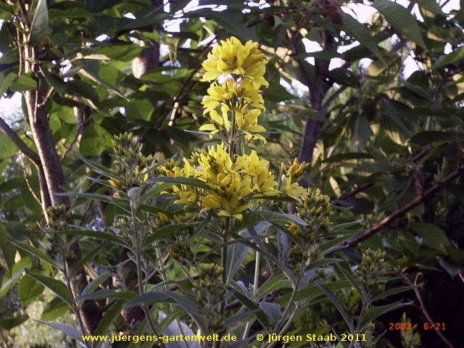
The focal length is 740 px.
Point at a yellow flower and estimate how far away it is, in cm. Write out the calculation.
Location: (235, 61)
Edges: (204, 61), (265, 63)
Size in pixels = √((265 - 204)² + (63 - 61)²) = 61 px
Actual size ≈ 7.3 cm
Distance = focal length × actual size / size in pixels = 740 × 7.3 / 61 = 88.6 cm
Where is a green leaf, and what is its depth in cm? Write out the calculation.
Location: (163, 299)
Edges: (126, 302), (194, 302)
Size in pixels = 194 - 126 = 68 px
Actual size ≈ 7.1 cm
Distance = focal length × actual size / size in pixels = 740 × 7.1 / 68 = 77.3 cm
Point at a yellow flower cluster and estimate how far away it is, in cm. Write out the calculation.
Location: (233, 122)
Edges: (230, 217), (237, 40)
Size in pixels = √((237 - 230)² + (217 - 40)²) = 177 px
Actual size ≈ 20.9 cm
Distance = focal length × actual size / size in pixels = 740 × 20.9 / 177 = 87.4 cm
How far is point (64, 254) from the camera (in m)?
0.89
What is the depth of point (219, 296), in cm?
79.1
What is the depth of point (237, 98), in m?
0.88
